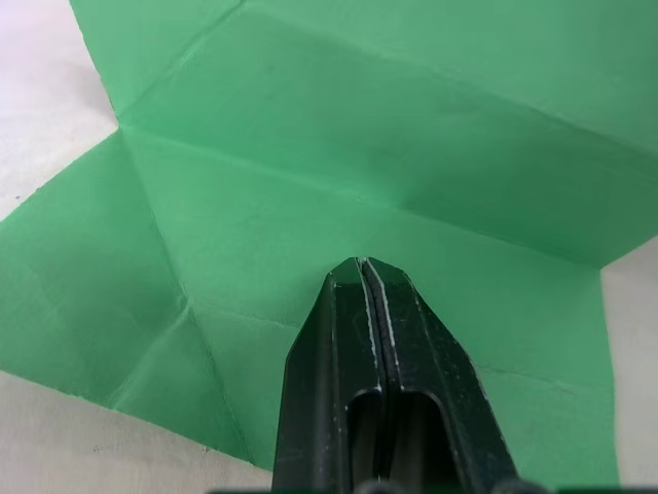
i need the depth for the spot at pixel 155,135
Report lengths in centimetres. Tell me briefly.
It's about 11.5cm away.
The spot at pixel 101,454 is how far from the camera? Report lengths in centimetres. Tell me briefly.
I'd say 8.2cm.
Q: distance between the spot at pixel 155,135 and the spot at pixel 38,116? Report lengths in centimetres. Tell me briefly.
Best guess: 4.1cm.
